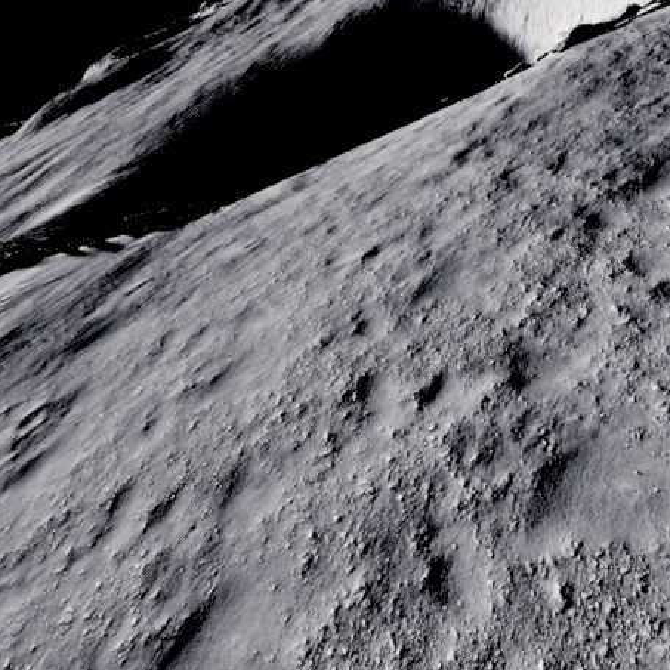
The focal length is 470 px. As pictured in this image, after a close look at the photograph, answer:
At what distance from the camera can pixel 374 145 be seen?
1526 centimetres

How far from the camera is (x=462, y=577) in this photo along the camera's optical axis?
4584 mm

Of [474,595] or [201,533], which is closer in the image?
[474,595]

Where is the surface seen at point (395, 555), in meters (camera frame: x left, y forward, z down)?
(-0.63, 5.02, 2.22)

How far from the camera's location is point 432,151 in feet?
39.8

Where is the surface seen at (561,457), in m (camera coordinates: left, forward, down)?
(-2.35, 4.93, 1.25)

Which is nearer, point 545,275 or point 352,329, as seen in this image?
point 545,275

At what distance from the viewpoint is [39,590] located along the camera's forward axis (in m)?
6.92

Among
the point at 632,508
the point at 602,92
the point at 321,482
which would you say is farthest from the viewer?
the point at 602,92

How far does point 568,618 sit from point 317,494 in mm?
2921

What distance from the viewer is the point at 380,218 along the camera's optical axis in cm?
1059

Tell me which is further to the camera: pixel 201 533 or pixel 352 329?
pixel 352 329

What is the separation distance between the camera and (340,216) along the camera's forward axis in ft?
38.0

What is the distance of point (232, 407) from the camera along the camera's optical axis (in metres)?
7.94

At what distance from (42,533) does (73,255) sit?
1818 cm

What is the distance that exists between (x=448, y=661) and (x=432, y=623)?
0.31 meters

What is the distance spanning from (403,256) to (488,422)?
4268mm

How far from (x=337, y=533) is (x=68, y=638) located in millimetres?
3566

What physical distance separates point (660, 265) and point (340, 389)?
4699 mm

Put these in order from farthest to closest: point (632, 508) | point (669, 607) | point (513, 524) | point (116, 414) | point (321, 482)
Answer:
point (116, 414) → point (321, 482) → point (513, 524) → point (632, 508) → point (669, 607)

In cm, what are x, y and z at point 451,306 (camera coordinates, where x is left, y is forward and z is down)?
(-184, 733, -47)

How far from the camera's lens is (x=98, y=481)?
319 inches

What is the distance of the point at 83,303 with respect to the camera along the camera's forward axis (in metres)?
15.0
